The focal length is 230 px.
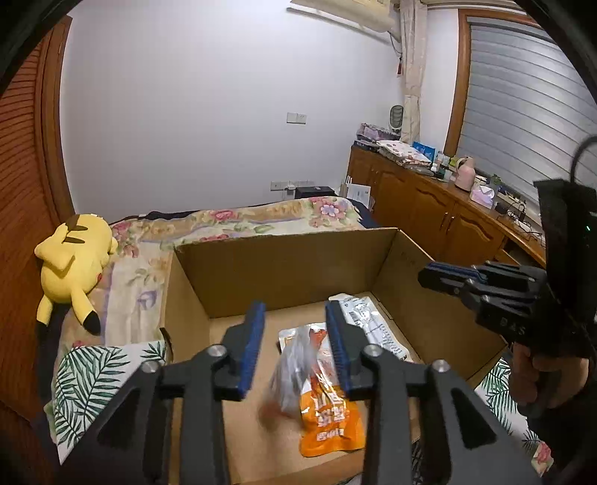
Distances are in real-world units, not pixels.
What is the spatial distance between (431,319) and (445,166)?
1674mm

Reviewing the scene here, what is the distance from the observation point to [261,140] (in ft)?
5.465

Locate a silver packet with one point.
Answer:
[299,336]

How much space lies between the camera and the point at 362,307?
32.2cm

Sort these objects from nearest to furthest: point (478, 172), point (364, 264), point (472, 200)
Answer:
point (364, 264) < point (472, 200) < point (478, 172)

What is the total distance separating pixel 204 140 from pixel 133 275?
4.005ft

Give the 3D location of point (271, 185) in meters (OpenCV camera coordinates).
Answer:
(-0.215, -0.543, 1.951)

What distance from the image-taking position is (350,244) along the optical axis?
11.89 inches

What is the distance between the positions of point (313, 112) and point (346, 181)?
0.757 m

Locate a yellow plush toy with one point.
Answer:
(75, 257)

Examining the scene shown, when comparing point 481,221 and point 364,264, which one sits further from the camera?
point 481,221

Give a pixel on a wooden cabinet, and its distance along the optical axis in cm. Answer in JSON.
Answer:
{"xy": [429, 209], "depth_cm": 134.5}

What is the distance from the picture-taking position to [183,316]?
0.194 metres

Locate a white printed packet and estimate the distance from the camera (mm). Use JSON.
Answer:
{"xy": [373, 325], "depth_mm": 297}

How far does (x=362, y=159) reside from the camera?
6.206 feet

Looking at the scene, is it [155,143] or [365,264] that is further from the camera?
[155,143]

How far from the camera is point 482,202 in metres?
1.065

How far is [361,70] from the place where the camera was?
1538 mm

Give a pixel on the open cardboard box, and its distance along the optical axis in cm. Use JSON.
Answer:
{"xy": [284, 261], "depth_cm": 28.1}

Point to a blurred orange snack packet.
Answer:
(328, 414)

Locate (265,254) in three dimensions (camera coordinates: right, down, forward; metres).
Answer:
(-0.036, 0.007, 0.266)

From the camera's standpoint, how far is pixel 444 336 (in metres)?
0.235

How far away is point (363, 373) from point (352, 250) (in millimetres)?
249
